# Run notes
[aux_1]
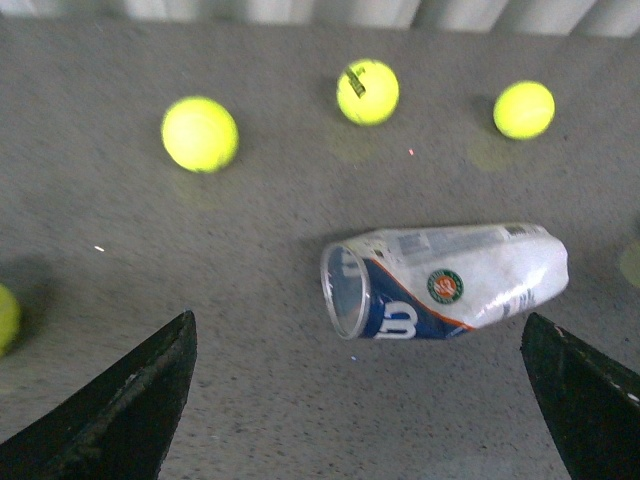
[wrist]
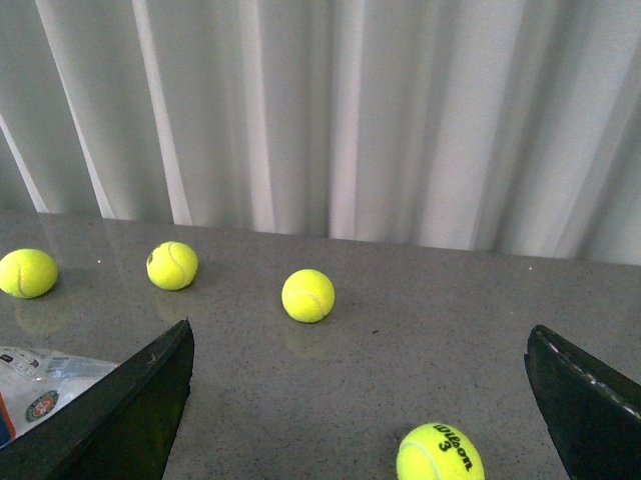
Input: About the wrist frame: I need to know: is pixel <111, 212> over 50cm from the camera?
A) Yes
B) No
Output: A) Yes
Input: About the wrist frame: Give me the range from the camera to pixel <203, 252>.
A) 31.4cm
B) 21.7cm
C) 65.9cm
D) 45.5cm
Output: C) 65.9cm
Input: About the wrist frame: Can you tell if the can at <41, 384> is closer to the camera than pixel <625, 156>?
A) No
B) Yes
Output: B) Yes
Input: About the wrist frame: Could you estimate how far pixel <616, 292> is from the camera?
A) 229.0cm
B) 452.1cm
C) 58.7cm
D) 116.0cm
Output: C) 58.7cm
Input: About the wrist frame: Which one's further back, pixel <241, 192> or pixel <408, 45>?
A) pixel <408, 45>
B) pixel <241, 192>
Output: B) pixel <241, 192>
